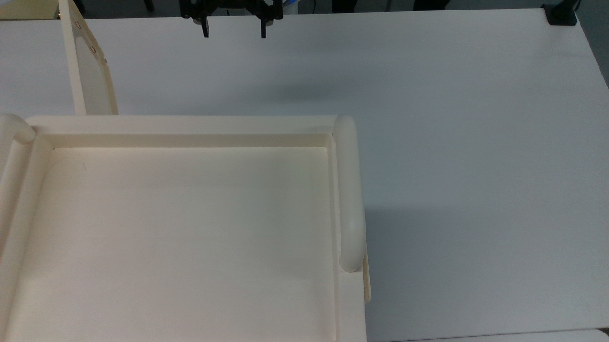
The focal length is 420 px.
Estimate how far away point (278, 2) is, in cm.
60.9
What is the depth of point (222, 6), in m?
0.614
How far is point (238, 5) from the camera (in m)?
0.612
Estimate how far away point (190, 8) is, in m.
0.614
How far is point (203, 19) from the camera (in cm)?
64.0
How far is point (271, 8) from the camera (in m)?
0.637
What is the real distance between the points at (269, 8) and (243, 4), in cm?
5.2
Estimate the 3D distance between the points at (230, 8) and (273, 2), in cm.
6.4
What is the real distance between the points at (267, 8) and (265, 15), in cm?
1.5
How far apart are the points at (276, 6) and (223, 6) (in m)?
0.077
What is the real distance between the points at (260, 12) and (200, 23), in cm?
9.8
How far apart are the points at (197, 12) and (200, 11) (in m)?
0.009
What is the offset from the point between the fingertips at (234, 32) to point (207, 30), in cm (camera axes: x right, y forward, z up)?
-4.0, -1.8, -0.3
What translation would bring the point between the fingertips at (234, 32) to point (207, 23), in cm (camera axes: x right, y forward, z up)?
-4.0, -1.7, 0.8
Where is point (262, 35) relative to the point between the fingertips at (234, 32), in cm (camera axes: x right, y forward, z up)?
4.5, -0.5, -0.8
